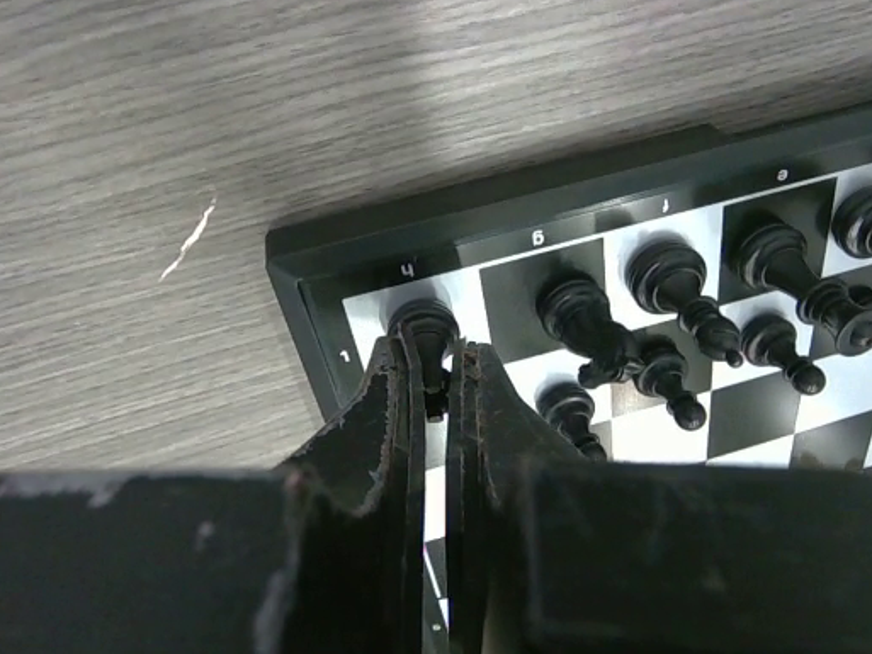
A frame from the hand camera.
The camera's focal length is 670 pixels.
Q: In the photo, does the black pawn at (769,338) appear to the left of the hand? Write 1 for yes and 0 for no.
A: 0
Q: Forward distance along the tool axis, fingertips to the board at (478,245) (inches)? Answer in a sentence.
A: Depth-wise, along the approach, the board at (478,245) lies in front of the fingers by 0.9 in.
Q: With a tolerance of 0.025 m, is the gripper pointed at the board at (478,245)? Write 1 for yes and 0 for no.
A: 1
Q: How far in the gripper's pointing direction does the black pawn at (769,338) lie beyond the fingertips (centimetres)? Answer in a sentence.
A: To be level with the black pawn at (769,338), the gripper must still advance 2.0 cm.
